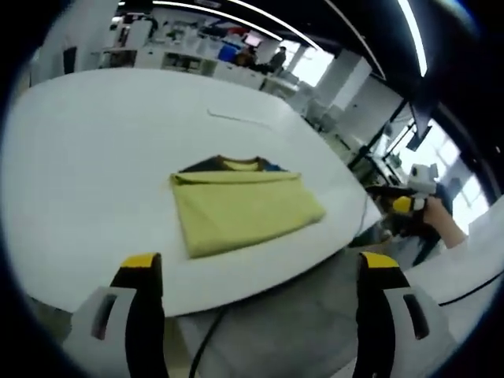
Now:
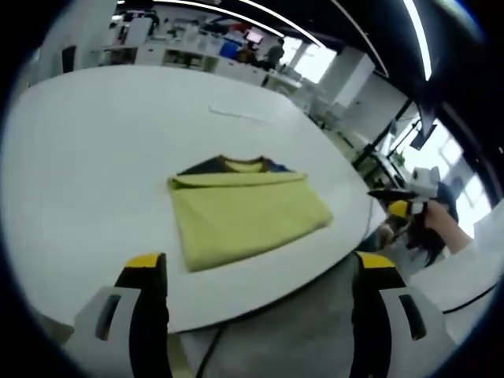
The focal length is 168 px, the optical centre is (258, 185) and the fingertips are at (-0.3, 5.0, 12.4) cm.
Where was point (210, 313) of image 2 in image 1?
[208, 298]
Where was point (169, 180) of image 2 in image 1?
[172, 176]
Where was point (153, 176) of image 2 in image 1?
[157, 173]
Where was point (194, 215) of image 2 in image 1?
[195, 208]
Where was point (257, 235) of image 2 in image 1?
[253, 227]
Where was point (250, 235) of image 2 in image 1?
[247, 227]
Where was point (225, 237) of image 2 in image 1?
[224, 229]
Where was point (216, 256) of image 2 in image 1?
[215, 245]
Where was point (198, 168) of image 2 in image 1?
[198, 166]
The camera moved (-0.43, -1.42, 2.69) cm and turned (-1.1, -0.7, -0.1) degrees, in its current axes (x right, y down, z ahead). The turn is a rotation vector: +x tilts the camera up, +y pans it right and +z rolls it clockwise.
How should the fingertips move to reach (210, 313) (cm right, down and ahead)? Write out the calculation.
In image 1: (208, 298)
Lens distortion: too large to triangulate
Estimated depth ≈ 17.2 cm
Right of the camera ≈ -6.6 cm
Down from the camera ≈ 17.6 cm
Offset = (right, down, depth) - fingertips = (-6.6, 17.6, 17.2) - (-0.3, 5.0, 12.4) = (-6.3, 12.6, 4.8) cm
Between the fingers? no
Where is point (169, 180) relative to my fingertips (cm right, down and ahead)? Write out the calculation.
In image 1: (172, 176)
Lens distortion: small
With the camera's turn undone = (172, 176) rotated by (1.1, 0.7, 0.1) degrees = (174, 173)
Parallax in y = 173 - 180 = -7 px, too small to triangulate
Estimated depth ≈ 27.8 cm
Right of the camera ≈ -16.4 cm
Down from the camera ≈ -0.8 cm
Offset = (right, down, depth) - fingertips = (-16.4, -0.8, 27.8) - (-0.3, 5.0, 12.4) = (-16.1, -5.8, 15.4) cm
Between the fingers? no
